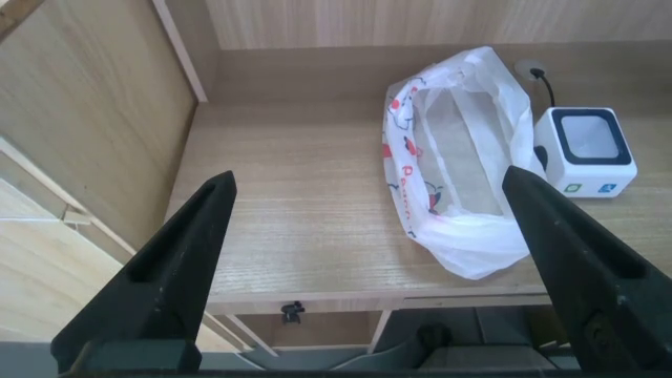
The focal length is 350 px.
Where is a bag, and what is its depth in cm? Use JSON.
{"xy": [458, 135], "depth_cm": 53.9}
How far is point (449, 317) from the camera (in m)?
1.080
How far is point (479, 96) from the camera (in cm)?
56.4
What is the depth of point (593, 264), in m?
0.082
